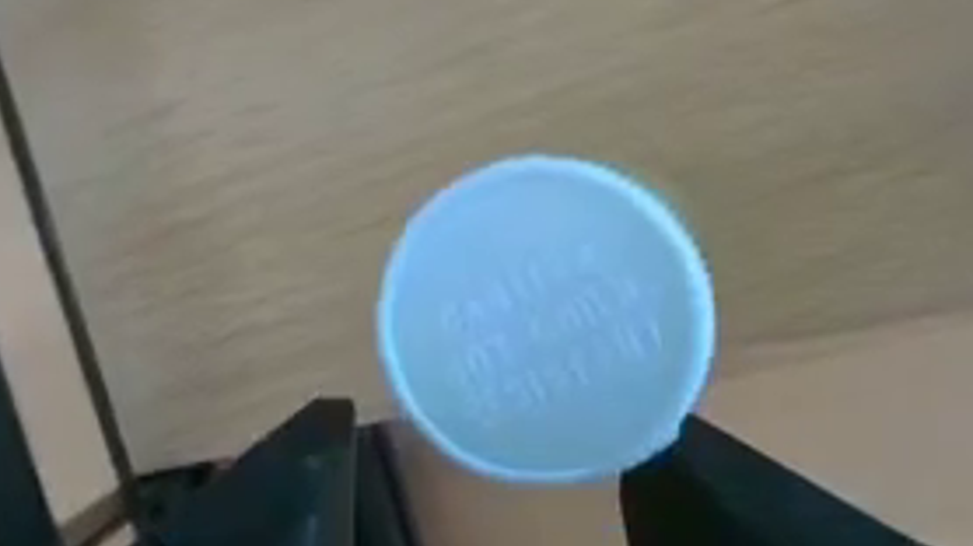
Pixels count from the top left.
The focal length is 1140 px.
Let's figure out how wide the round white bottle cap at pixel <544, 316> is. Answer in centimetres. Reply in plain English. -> The real width of the round white bottle cap at pixel <544, 316> is roughly 2.4 centimetres.
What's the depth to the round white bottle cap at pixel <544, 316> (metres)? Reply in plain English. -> The depth of the round white bottle cap at pixel <544, 316> is 0.082 metres.
